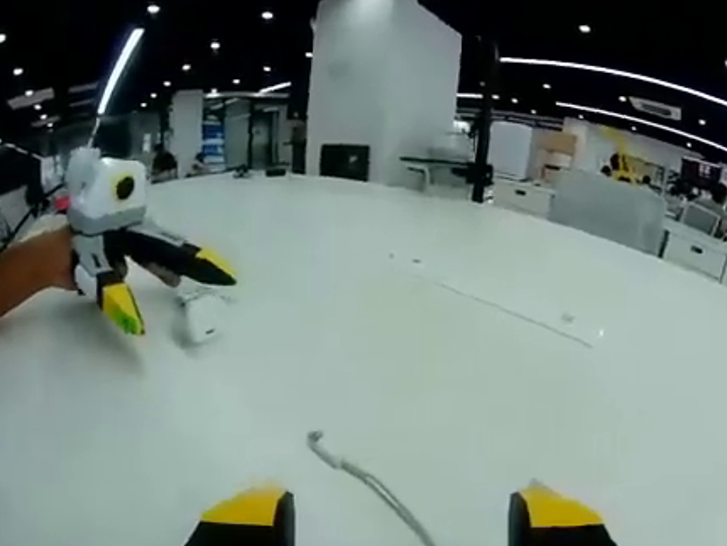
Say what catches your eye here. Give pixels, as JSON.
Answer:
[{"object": "limp Type-C cable", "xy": [406, 514]}]

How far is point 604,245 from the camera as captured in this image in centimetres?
69.4

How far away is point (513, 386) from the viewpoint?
0.23m

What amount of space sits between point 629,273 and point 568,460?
20.71 inches

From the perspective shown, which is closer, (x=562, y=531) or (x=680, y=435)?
(x=562, y=531)

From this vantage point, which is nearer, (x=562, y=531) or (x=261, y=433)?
(x=562, y=531)

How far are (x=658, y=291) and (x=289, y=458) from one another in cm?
59.7

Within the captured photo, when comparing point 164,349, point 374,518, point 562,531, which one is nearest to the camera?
point 562,531

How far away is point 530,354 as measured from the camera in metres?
0.27

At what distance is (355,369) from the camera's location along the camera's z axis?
0.824ft

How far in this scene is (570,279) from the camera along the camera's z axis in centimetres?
45.1

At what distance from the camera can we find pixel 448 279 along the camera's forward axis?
0.42 metres

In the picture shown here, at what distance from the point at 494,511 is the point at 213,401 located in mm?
181

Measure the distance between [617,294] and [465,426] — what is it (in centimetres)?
37.3

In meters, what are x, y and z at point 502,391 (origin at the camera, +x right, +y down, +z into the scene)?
(0.097, 0.082, 0.226)

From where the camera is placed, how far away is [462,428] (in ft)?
0.64

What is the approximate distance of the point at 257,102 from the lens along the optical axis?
5916mm

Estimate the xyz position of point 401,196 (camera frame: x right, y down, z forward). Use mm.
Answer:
(109, -226, 1032)
